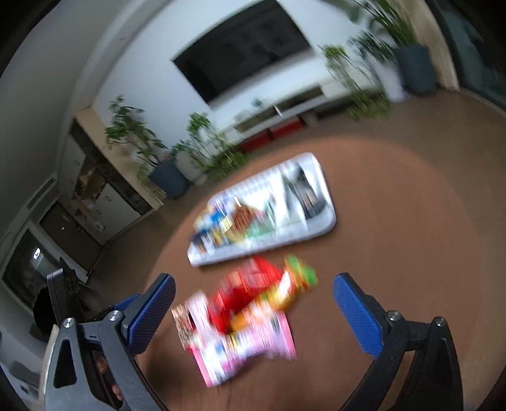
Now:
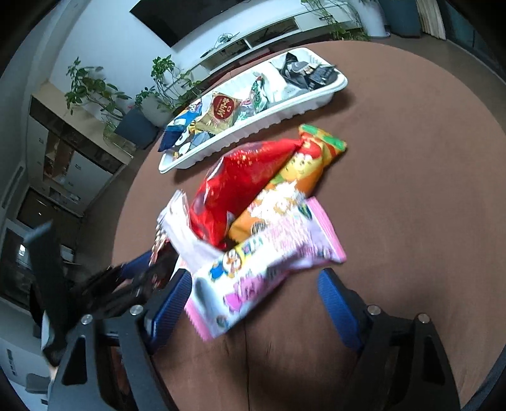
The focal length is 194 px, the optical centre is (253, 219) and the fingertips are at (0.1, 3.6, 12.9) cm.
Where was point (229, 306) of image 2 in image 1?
[223, 368]
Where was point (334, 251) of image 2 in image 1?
[288, 353]
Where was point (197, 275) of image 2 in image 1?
[206, 345]
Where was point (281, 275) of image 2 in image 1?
[255, 359]
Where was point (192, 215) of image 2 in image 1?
[209, 314]
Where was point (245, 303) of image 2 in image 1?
[232, 369]
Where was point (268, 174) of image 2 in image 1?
[259, 293]
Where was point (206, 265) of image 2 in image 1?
[213, 341]
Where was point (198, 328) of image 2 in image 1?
[204, 376]
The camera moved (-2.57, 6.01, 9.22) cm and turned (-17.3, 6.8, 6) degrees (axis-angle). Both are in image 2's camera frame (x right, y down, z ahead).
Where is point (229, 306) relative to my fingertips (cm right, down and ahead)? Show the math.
In image 1: (223, 368)
Lens distortion: too large to triangulate
Depth ≈ 11.5 cm
Right of the camera ≈ -1.6 cm
Down from the camera ≈ 5.6 cm
From the fingertips = (right, down, depth) - fingertips = (-1.6, 5.6, 11.5) - (0.1, 3.6, 12.9) = (-1.7, 2.0, -1.4) cm
Between the fingers? maybe
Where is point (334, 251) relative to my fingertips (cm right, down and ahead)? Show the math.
In image 1: (288, 353)
Lens distortion: too large to triangulate
Depth ≈ 11.5 cm
Right of the camera ≈ 5.2 cm
Down from the camera ≈ 2.0 cm
From the fingertips = (right, down, depth) - fingertips = (5.2, 2.0, 11.5) - (0.1, 3.6, 12.9) = (5.1, -1.6, -1.4) cm
Between the fingers? no
